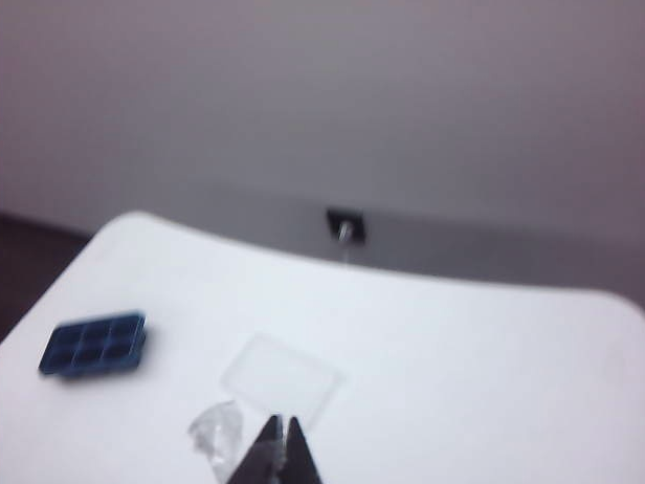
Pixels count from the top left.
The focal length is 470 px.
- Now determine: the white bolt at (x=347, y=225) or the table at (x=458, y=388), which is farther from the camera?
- As for the white bolt at (x=347, y=225) and the table at (x=458, y=388), the farther away is the white bolt.
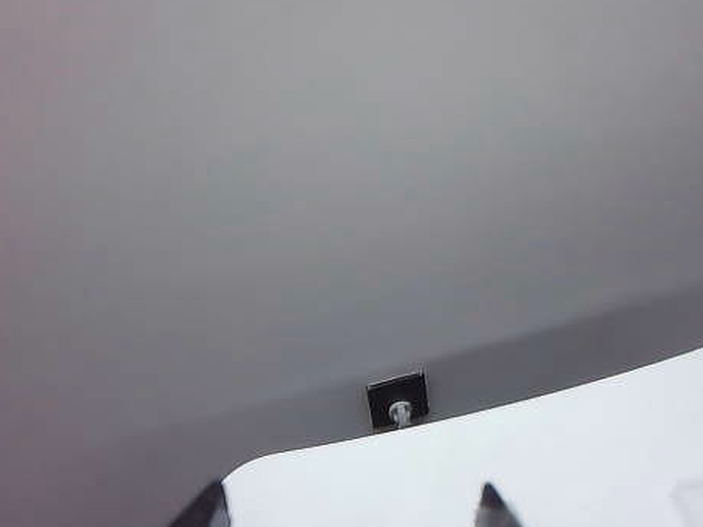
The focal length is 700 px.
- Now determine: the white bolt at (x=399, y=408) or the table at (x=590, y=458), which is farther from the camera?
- As for the white bolt at (x=399, y=408) and the table at (x=590, y=458), the farther away is the white bolt.
